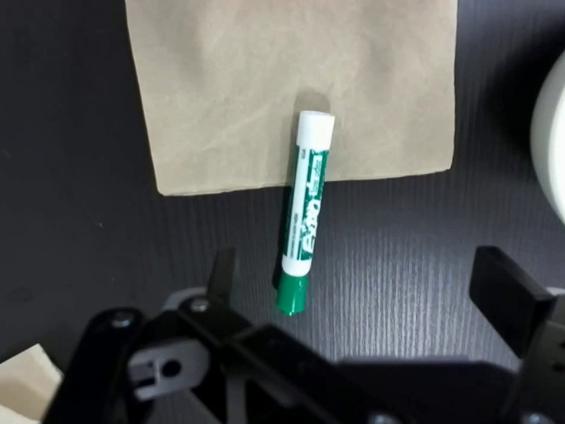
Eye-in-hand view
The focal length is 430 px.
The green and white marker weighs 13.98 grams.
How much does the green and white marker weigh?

The green and white marker weighs 13.98 grams.

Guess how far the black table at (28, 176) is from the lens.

It's roughly 24.6 centimetres from the lens.

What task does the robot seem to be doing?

The gripper seems to be approaching a marker to pick it up, or to have just put it down.

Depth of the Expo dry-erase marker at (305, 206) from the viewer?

Roughly 22.9 centimetres from the viewpoint.

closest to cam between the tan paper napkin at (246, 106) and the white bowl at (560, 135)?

The white bowl is nearer the lens.

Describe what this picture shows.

A green and white Expo marker lies partly on a tan paper napkin on a dark table, with a black gripper at the bottom, a rounded white object at the right edge and another tan piece at the lower left.

